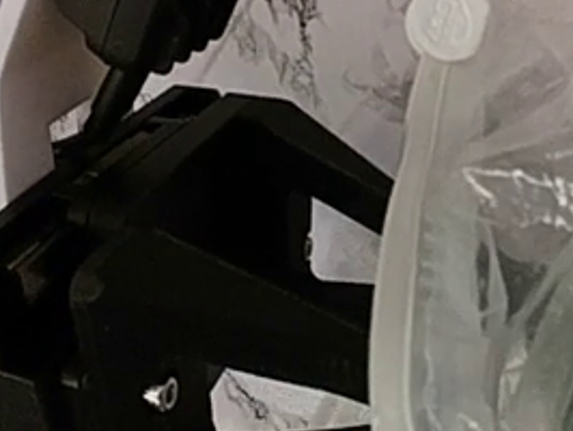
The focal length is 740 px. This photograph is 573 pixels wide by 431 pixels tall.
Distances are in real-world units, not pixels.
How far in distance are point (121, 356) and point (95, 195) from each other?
34mm

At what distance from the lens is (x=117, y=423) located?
0.432ft

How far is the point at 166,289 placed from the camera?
4.86 inches

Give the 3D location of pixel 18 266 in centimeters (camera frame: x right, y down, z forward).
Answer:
(-5.0, 0.9, 13.1)

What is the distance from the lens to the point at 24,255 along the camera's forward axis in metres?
0.136

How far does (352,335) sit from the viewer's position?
12.9 cm

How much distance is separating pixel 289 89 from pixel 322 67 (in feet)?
0.060

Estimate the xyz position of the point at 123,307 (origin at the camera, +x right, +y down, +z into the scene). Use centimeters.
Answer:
(-2.7, 1.5, 12.1)

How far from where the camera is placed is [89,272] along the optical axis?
12.2 cm

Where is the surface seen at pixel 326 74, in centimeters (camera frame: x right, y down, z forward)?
(1.5, -5.4, 28.2)

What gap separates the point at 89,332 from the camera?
0.403 ft

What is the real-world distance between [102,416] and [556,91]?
0.477 feet

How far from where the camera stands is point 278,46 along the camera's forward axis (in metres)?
0.305

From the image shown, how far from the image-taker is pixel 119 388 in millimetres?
129

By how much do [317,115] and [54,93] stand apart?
0.147 m

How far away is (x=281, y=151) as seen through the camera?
175 mm
